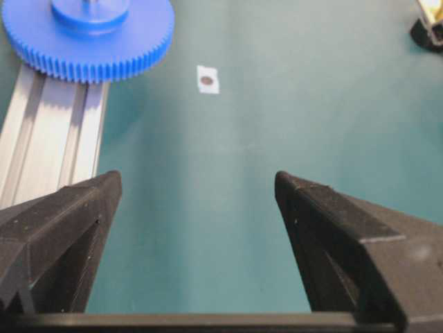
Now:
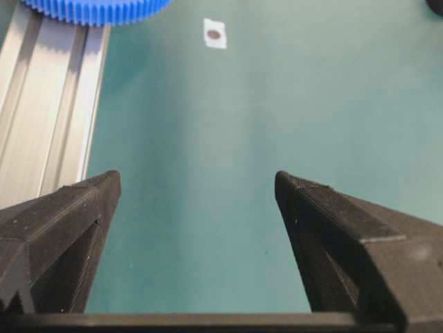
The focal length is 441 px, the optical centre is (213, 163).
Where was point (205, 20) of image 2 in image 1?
[199, 67]
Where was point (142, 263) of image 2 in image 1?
[144, 304]
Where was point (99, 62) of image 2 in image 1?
[99, 115]
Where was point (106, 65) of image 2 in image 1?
[106, 116]
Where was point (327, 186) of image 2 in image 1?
on the gripper
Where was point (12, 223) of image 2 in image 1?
on the gripper
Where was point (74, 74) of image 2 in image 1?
[76, 128]
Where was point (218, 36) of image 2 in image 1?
[211, 82]
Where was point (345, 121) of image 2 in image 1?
[335, 157]
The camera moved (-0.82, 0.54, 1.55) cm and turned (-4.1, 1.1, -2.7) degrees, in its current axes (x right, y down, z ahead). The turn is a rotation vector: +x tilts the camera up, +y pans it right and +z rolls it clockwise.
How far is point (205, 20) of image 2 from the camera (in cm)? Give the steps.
Match in image 1: (199, 67)
Lens distortion: small
With the camera's turn undone = (199, 67) rotated by (4.1, -1.1, 2.7) degrees = (196, 33)
Shift in y = 33 - 20 = 13 px
Pixels from centre = 33 - 163 = -130 px
Depth = (focal length × move down - pixels from centre × move ahead) / shift = (441 × 0.54 - (-130) × 1.55) / 13 = (238.14 - (-201.5)) / 13 = 439.64 / 13 = 33.8 cm
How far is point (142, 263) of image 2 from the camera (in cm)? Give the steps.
Match in image 1: (144, 304)
Lens distortion: small
With the camera's turn undone = (144, 304) rotated by (4.1, -1.1, 2.7) degrees = (131, 267)
Shift in x = 131 - 142 = -11 px
Pixels from centre = 131 - 213 = -82 px
Depth = (focal length × move right - pixels from centre × move ahead) / shift = (441 × (-0.82) - (-82) × 1.55) / (-11) = (-361.62 - (-127.1)) / (-11) = -234.52 / (-11) = 21.3 cm
